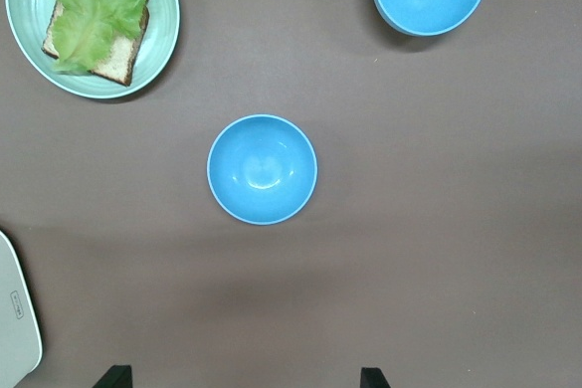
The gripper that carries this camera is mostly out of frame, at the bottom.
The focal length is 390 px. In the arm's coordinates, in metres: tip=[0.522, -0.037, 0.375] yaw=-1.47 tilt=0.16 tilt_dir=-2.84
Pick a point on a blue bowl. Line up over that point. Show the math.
Blue bowl: pixel (262, 158)
Going straight down, the gripper lands at: (255, 213)
Gap right in the picture ≈ 0.010 m
Gap up in the picture ≈ 0.069 m
Picture right, in the arm's axes = (cos(yaw), sin(yaw)) = (cos(-1.47), sin(-1.47)) = (0.101, -0.995)
Picture up, in the arm's axes = (-sin(yaw), cos(yaw)) = (0.995, 0.101)
Move = gap right × picture right + gap up × picture up = 0.010 × (0.101, -0.995) + 0.069 × (0.995, 0.101) = (0.070, -0.003) m
Target = tip + move = (0.522, -0.037) + (0.070, -0.003) = (0.592, -0.040) m
Length of the move = √(0.070² + (-0.003)²) = 0.070 m
Lined up already (within 0.02 m)? 0.070 ≥ 0.02, so no
